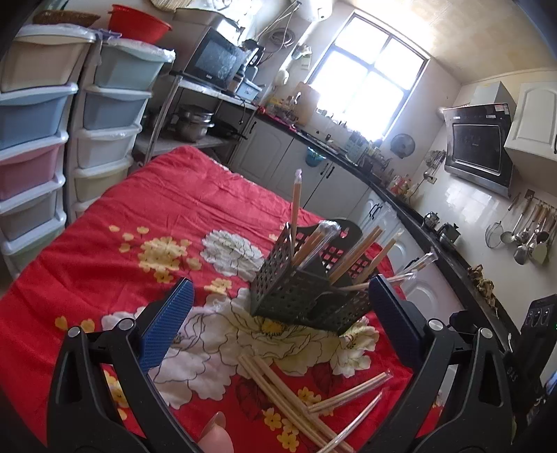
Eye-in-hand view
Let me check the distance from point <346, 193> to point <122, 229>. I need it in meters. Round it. Roughly 1.9 m in a straight line.
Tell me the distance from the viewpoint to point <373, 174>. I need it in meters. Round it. I'd estimate 2.1 m.
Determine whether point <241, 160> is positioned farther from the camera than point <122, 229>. Yes
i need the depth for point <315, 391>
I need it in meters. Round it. Estimated at 0.2 m.
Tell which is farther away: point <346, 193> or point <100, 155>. Point <346, 193> is further.
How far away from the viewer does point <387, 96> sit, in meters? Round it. That's 2.0 m.
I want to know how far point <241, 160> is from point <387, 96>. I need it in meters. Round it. ~1.9 m
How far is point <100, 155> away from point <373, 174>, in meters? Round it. Roughly 2.3 m.
